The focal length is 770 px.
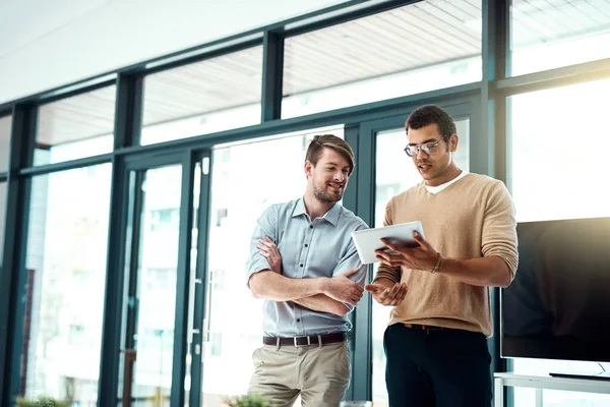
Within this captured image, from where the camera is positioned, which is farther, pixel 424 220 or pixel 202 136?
pixel 202 136

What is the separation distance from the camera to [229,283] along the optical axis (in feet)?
15.1

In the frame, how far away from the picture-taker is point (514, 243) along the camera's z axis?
87.1 inches

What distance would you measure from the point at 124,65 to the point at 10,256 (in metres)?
1.84

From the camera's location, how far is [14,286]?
18.9 feet

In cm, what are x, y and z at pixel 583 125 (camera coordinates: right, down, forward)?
(112, -31, 310)

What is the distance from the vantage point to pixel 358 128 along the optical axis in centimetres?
382

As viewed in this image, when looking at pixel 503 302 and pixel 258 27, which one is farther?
pixel 258 27

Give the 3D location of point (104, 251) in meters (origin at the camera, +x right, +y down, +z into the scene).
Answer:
(-1.36, 0.33, 5.21)

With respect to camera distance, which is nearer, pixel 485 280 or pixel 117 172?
pixel 485 280

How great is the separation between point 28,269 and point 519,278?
408 centimetres

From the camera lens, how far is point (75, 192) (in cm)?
550

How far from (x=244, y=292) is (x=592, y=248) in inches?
92.8

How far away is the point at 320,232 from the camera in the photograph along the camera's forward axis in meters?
2.75

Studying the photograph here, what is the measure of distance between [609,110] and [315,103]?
1556 millimetres

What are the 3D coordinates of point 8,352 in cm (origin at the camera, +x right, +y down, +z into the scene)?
(-221, 111, 573)

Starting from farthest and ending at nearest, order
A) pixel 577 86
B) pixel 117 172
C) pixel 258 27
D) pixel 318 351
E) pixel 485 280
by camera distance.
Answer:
pixel 117 172 > pixel 258 27 > pixel 577 86 > pixel 318 351 > pixel 485 280

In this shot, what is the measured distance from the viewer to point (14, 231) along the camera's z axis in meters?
5.85

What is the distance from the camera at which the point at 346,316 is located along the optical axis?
276cm

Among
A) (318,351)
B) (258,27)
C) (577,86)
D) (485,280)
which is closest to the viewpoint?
(485,280)

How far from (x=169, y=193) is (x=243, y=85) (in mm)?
847

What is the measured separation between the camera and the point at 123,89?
202 inches

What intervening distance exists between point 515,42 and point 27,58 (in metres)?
3.89
